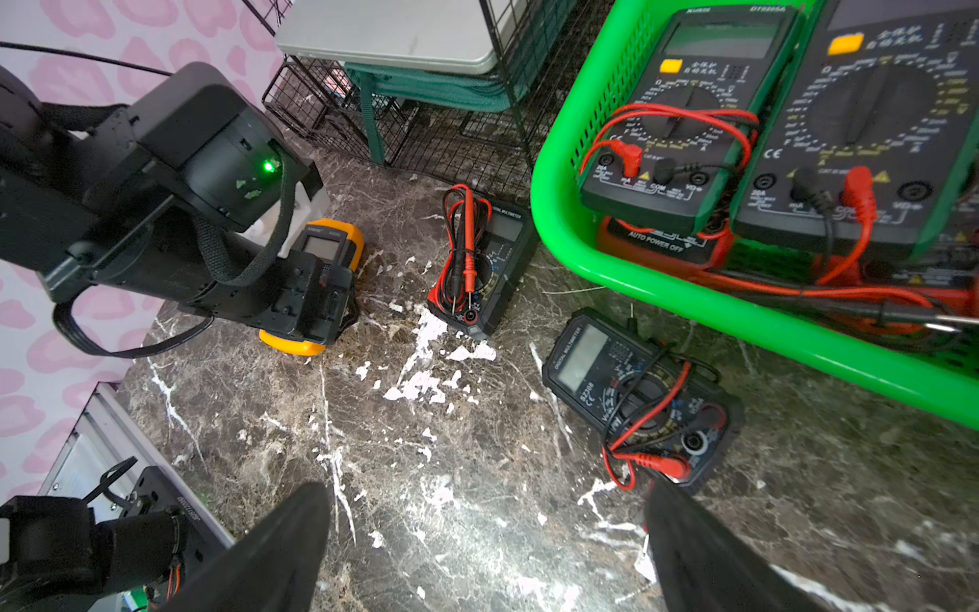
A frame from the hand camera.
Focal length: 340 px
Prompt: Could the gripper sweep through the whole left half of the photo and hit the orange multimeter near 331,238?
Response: yes

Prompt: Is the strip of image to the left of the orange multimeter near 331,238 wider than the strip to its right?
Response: no

